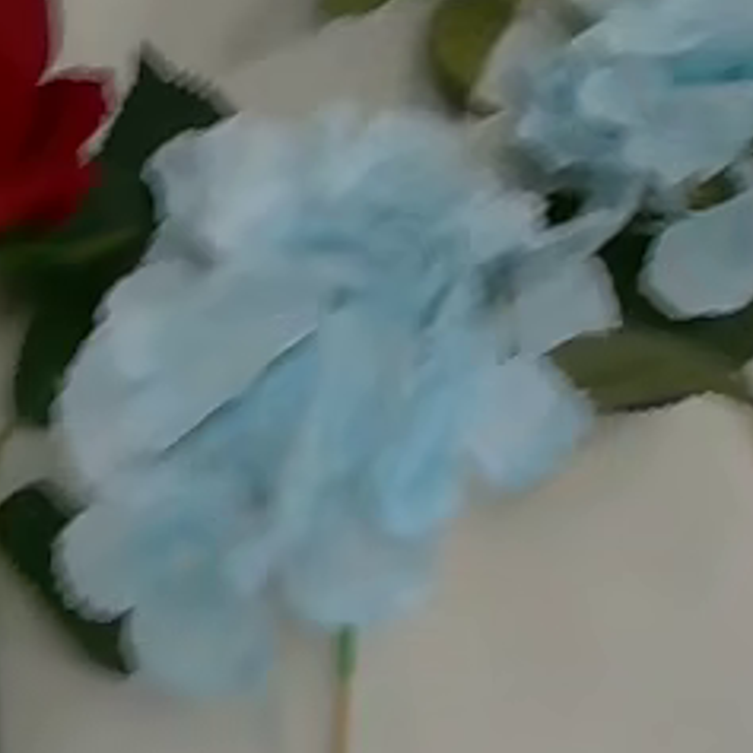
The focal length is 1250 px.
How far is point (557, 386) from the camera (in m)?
0.28
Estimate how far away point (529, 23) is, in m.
0.43
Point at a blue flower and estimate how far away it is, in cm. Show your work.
Pixel: (303, 373)
Edge pixels: (156, 237), (440, 528)
Size in pixels = √((440 - 156)² + (528 - 237)²) = 407 px
Physical size ≈ 8.5 cm
Distance from the camera = focal length × physical size / size in pixels = 1250 × 8.5 / 407 = 26.1 cm
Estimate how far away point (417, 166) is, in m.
0.28
